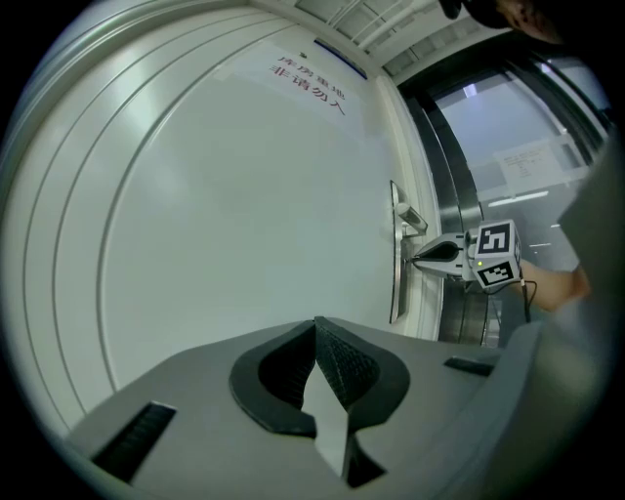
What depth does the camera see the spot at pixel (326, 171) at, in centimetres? 21.2 centimetres
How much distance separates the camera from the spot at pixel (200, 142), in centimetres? 11.6 centimetres
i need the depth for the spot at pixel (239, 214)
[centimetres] 14.0 centimetres
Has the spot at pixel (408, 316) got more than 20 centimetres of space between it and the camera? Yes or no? yes
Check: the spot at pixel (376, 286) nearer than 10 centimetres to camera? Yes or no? no
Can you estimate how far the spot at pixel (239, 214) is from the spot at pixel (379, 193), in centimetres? 27.5 centimetres
